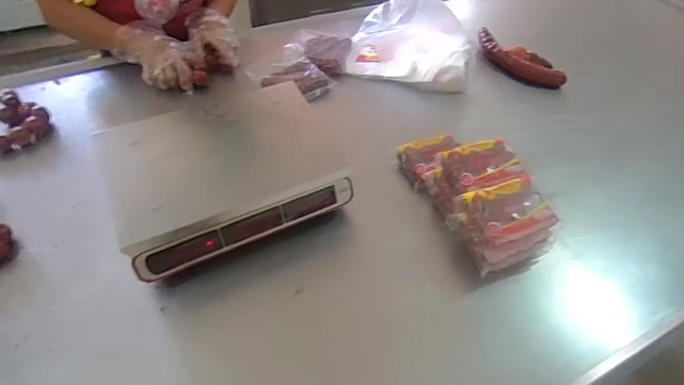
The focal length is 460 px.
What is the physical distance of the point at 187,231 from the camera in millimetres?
690

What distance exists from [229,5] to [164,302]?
31.29 inches

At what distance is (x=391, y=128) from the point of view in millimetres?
937

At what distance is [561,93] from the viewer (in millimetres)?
1054

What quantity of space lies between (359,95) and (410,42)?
0.18 m

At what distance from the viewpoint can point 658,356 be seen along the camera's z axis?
134.1 cm

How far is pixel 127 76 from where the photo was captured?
113.5cm

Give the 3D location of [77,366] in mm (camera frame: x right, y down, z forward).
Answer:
(-338, 224, 632)

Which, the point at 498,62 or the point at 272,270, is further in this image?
the point at 498,62

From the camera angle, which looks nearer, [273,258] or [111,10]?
[273,258]

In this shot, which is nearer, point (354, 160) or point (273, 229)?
point (273, 229)

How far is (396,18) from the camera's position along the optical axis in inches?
42.04

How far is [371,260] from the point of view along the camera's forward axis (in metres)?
0.77

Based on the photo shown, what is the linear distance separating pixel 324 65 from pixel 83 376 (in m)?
0.75

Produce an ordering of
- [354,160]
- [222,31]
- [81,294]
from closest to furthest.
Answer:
[81,294]
[354,160]
[222,31]

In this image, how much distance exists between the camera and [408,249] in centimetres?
77.8

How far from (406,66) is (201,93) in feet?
1.54

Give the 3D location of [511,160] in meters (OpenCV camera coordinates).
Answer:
(0.289, -0.054, 0.748)

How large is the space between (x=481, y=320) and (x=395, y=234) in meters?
0.20

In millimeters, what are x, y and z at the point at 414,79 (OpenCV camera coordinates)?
(167, -258, 1024)

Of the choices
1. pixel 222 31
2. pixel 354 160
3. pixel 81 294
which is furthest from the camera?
pixel 222 31

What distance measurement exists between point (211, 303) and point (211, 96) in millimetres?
537

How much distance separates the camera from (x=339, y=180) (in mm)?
757
